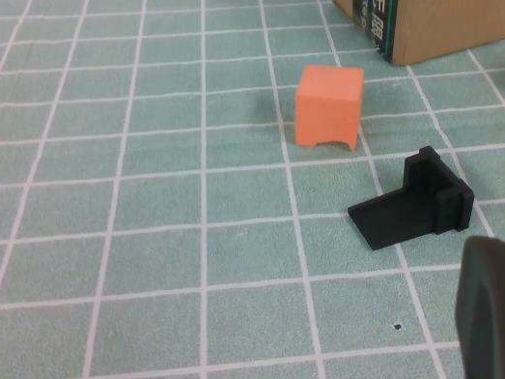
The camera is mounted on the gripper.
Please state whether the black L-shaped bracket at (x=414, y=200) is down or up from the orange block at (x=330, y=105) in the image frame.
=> down
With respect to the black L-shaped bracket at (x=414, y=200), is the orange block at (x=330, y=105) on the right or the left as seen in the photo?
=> left
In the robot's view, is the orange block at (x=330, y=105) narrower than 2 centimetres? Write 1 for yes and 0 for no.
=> 0
